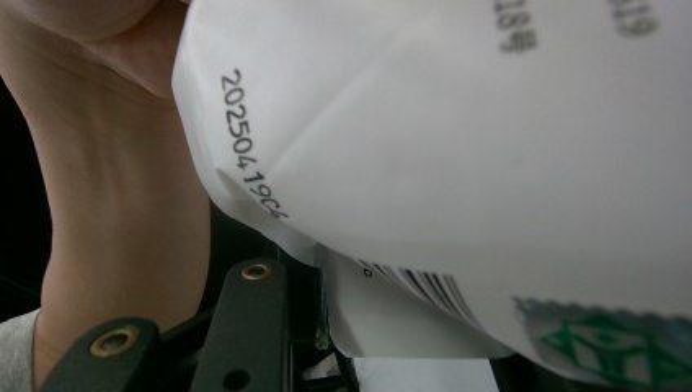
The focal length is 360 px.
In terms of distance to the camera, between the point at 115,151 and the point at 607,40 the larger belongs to the point at 115,151.
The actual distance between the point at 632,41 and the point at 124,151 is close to 6.6 inches.
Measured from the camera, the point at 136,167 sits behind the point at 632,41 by 4.6 inches.
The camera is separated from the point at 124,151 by 5.9 inches.
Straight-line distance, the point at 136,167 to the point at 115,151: 0.4 inches.
